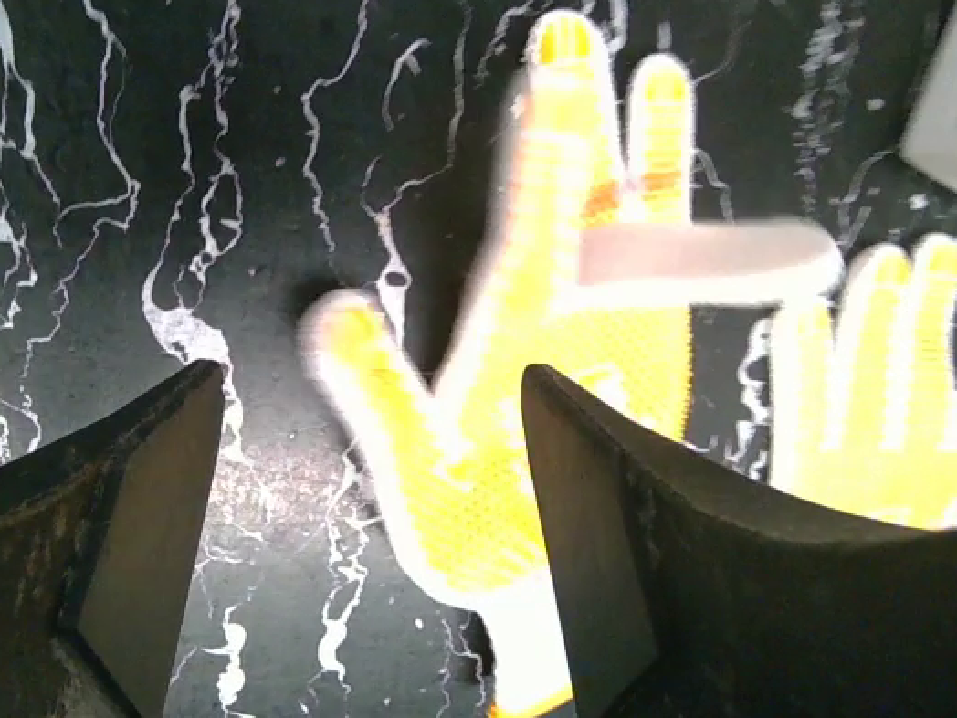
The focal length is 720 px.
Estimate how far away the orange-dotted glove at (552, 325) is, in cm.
23.4
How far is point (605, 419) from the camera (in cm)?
10.9
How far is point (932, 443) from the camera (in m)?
0.291
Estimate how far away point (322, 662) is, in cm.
23.7
